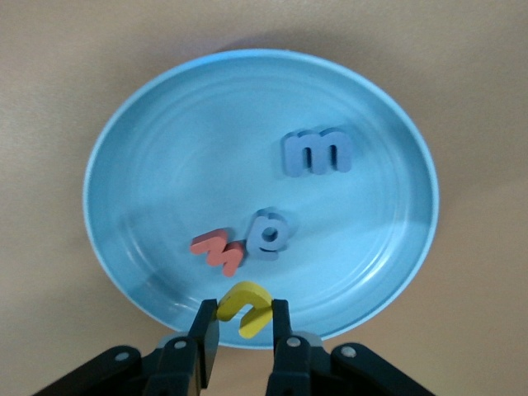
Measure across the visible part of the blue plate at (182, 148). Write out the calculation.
Physical size ≈ 18.7 cm
Opposite edges: (84, 183), (439, 201)
Apparent size = √((439 - 84)² + (201 - 183)²) = 355 px
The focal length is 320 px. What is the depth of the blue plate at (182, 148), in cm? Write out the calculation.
Distance from the camera = focal length · physical size / apparent size = 320 · 18.7 / 355 = 16.9 cm
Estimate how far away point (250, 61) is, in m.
0.143
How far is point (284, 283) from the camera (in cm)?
22.6
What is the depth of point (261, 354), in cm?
27.4
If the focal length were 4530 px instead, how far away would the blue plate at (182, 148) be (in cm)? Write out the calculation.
Distance from the camera = focal length · physical size / apparent size = 4530 · 18.7 / 355 = 238.6 cm
